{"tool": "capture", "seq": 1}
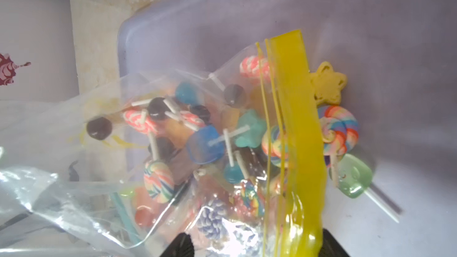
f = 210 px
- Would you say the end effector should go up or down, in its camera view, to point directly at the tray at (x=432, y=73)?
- up
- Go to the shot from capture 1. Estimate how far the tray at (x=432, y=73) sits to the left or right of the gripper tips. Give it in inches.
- 3.3 in right
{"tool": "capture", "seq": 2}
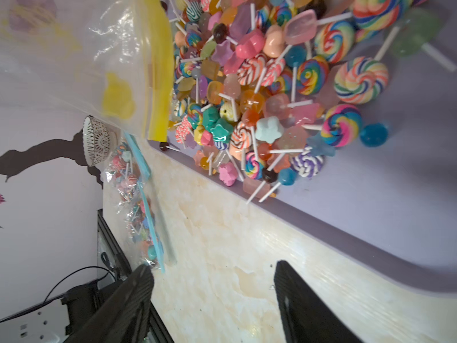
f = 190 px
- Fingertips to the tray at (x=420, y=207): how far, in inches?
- 5.1 in
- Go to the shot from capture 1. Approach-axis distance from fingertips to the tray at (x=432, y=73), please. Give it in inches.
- 1.5 in
